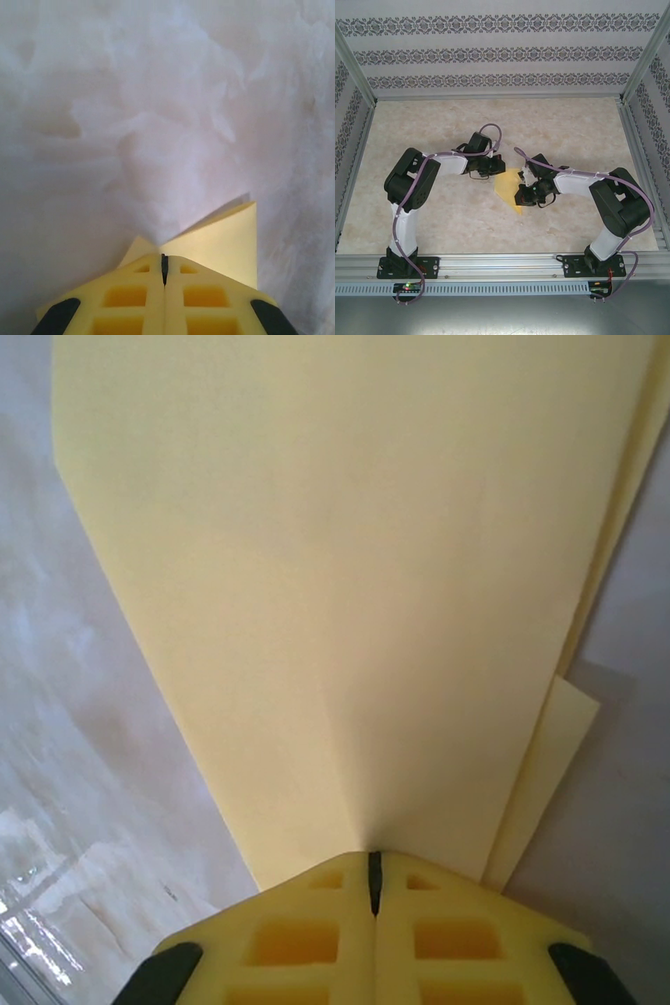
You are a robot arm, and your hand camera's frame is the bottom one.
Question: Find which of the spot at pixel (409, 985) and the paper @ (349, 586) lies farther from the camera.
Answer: paper @ (349, 586)

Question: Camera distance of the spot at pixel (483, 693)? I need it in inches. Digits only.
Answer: 2.8

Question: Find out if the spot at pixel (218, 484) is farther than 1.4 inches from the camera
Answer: Yes

